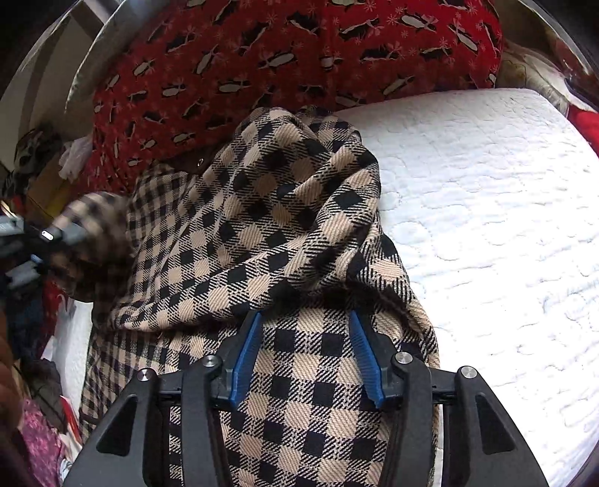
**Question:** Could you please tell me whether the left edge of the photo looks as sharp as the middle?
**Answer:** No, the gripper at the left edge looks blurred, while the middle is fairly clear.

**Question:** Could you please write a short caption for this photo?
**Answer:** A robot gripper reaches over rumpled checked fabric on a white quilted surface.

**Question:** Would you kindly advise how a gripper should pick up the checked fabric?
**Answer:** Pinch a raised fold and lift gently.

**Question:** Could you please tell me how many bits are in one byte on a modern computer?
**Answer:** Eight bits

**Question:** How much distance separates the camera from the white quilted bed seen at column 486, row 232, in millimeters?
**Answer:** 112 mm

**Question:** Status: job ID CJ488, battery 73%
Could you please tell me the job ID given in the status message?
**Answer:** CJ488

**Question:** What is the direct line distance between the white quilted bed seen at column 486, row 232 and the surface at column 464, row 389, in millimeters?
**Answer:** 103 mm

